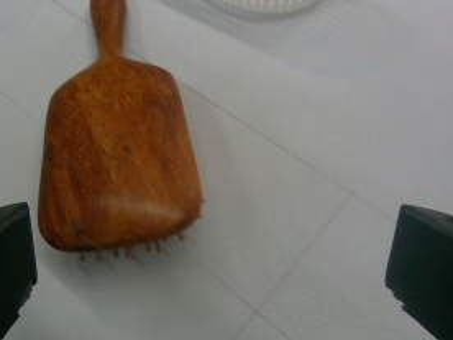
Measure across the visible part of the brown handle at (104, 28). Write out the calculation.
Actual size ~ 2.2 cm
Edge pixels: (94, 28), (123, 28)
Size in the image = 123 - 94 = 29 px
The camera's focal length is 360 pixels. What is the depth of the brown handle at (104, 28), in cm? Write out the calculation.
Distance from the camera = focal length * actual size / size in the image = 360 * 2.2 / 29 = 27.3 cm
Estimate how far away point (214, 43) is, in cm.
27.6
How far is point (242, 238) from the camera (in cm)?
21.1
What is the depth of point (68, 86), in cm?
22.3
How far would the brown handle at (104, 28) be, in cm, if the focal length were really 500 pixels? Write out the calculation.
Distance from the camera = focal length * actual size / size in the image = 500 * 2.2 / 29 = 37.9 cm
